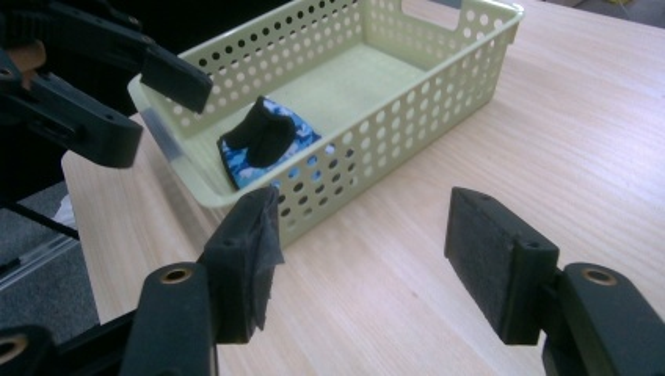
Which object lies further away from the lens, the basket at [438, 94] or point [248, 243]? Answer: That would be the basket at [438, 94].
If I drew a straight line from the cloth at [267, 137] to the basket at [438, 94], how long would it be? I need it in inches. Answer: About 5.9 inches.
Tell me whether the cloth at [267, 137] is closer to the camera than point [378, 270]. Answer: Nope.
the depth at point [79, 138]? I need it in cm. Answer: Looks like 13.1 centimeters.
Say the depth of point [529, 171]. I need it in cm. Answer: About 27.2 centimeters.
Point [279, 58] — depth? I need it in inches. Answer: The camera is 15.1 inches from point [279, 58].
